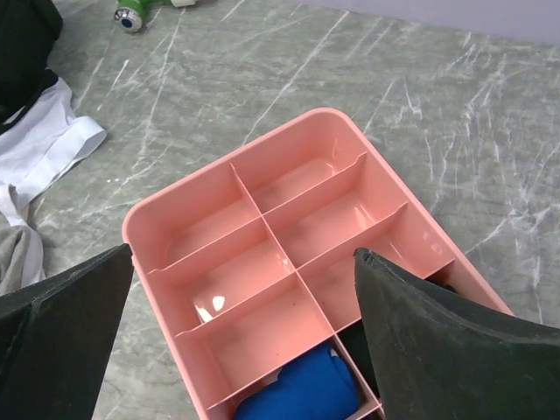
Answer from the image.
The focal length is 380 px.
- Let me know the depth of the blue rolled cloth near <306, 389>. A rough figure will do. Reply in plain English.
- Looks like 0.30 meters.
- I need to know: is point <151, 344> over 0.5 meters from the camera?
- No.
- So how far away from us is point <297, 283> in this picture? A rough figure will do. Reply in plain English.
- I'd say 0.36 meters.
